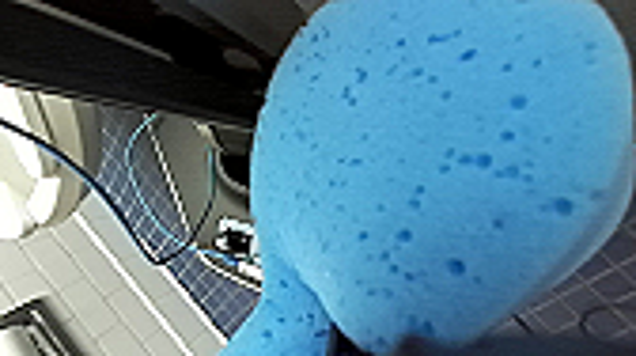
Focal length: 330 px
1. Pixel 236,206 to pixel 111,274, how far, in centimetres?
71.7 cm
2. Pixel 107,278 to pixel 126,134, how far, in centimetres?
40.5 cm
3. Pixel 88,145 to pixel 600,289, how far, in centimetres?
78.8 cm
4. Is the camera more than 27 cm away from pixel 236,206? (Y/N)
Y
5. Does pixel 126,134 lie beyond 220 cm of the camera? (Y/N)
N
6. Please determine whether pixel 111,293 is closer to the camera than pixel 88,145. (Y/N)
N
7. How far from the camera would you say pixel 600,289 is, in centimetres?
50.0 cm
